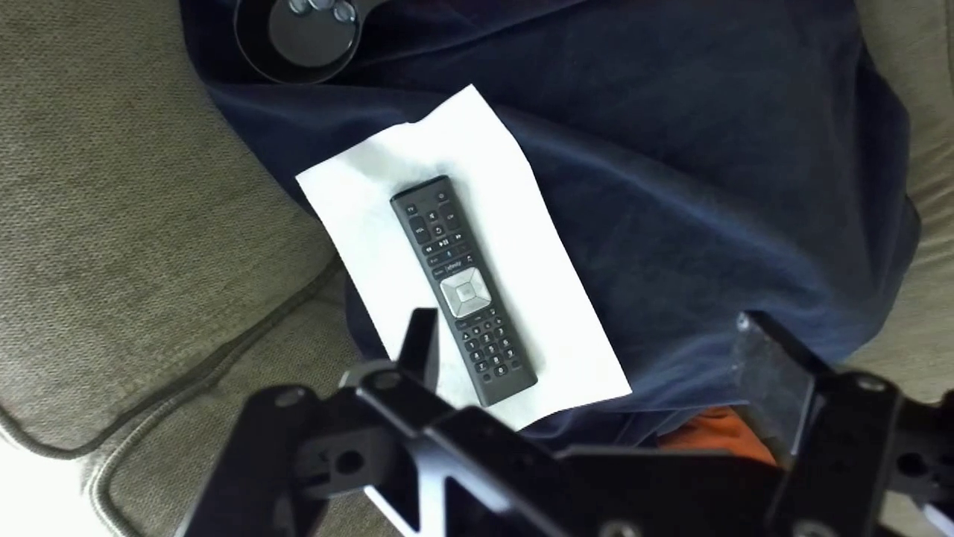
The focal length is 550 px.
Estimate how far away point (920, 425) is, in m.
0.111
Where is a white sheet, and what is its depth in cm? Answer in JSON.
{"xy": [551, 298], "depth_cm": 44.8}
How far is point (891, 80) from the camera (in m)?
0.550
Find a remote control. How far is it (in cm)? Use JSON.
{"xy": [462, 291], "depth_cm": 44.2}
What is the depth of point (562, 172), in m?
0.429
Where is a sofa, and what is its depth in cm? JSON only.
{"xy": [149, 149], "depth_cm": 38.3}
